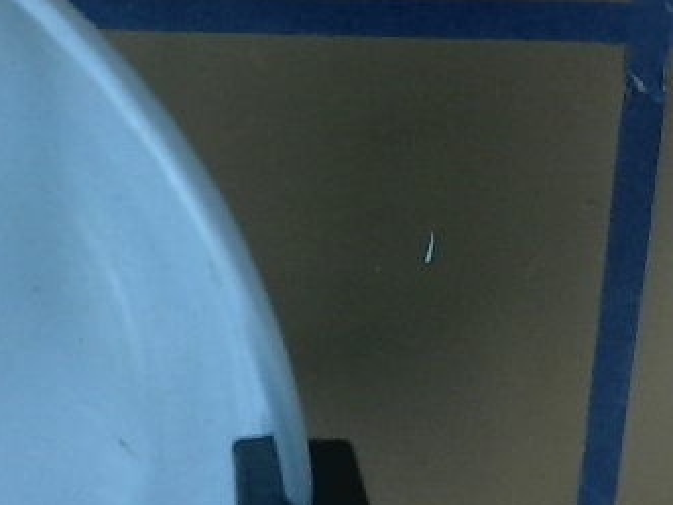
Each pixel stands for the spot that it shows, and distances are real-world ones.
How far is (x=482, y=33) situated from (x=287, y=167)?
0.199ft

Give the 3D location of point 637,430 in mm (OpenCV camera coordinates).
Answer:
(79, 46, 268)

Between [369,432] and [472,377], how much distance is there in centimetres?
3.3

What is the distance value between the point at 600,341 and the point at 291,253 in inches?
3.29

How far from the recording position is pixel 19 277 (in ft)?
0.561

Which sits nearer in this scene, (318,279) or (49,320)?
(49,320)

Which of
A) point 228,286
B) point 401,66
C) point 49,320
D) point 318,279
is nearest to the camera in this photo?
point 228,286

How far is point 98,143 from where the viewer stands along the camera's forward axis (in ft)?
0.500

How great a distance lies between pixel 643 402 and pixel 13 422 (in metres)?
0.165

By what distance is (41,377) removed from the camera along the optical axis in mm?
178

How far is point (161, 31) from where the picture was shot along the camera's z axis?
0.243 m

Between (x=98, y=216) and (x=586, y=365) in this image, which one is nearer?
(x=98, y=216)

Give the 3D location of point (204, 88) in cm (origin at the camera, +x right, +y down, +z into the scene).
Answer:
(-3.5, -4.3, 24.7)

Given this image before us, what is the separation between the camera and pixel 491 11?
23.5cm

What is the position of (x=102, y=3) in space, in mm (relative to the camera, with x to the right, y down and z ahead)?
(-62, -66, 242)

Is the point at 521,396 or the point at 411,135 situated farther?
the point at 521,396

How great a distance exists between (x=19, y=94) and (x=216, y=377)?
5.8 centimetres

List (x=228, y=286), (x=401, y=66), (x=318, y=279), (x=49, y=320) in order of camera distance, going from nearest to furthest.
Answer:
(x=228, y=286)
(x=49, y=320)
(x=401, y=66)
(x=318, y=279)

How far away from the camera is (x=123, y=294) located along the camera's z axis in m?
0.164

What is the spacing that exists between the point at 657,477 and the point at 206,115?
0.155 metres

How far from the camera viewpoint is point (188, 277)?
0.156 metres

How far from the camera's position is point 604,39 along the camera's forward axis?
0.235m

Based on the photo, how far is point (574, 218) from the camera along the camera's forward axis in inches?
9.84
